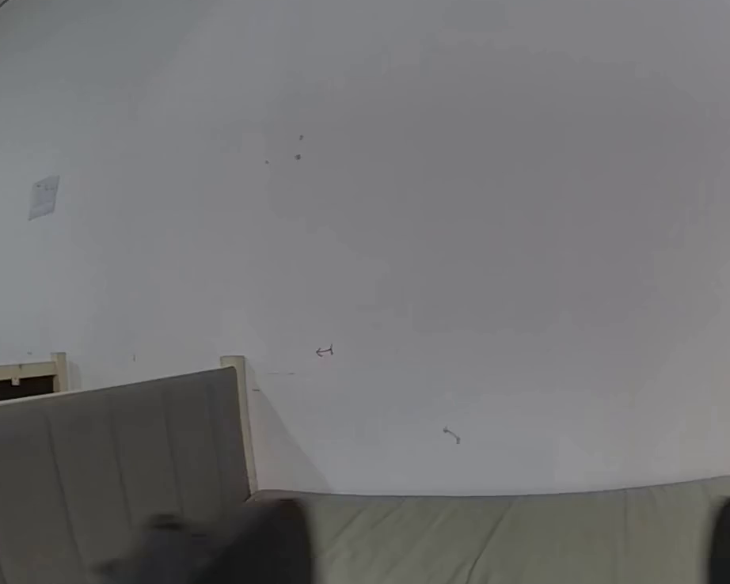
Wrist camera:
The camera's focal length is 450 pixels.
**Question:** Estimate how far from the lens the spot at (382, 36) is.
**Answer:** 1.236 meters, roughly.

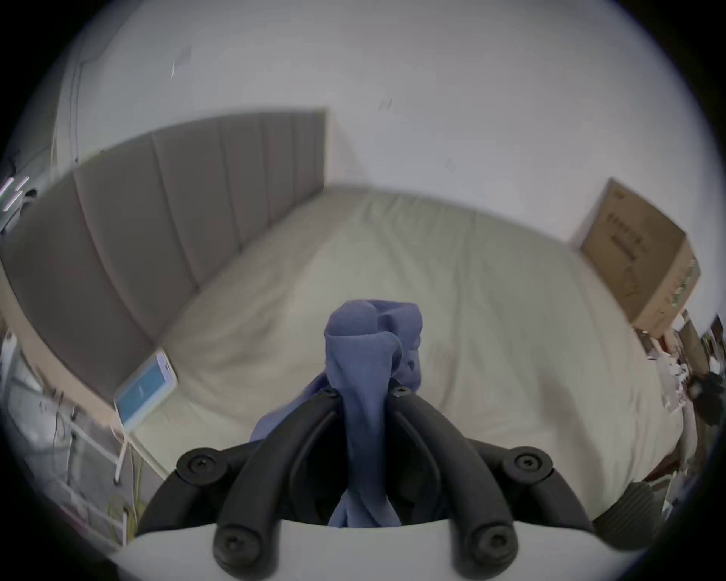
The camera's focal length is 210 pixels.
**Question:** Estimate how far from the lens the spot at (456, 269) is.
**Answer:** 0.513 meters, roughly.

